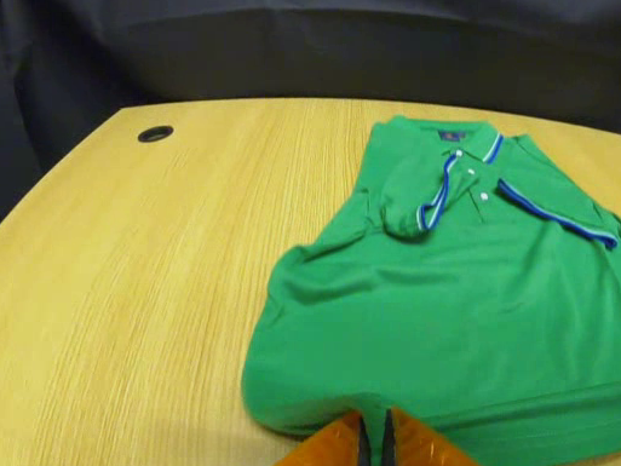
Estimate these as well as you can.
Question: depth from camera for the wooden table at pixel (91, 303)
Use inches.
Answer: ~10.6 in

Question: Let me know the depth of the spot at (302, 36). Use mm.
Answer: ~519 mm

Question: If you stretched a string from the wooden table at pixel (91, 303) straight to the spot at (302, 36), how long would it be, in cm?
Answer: ~49.1 cm

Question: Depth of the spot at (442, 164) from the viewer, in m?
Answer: ~0.396 m

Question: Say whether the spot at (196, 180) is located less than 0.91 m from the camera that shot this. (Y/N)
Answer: Y

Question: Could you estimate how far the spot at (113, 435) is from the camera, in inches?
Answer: ~7.2 in

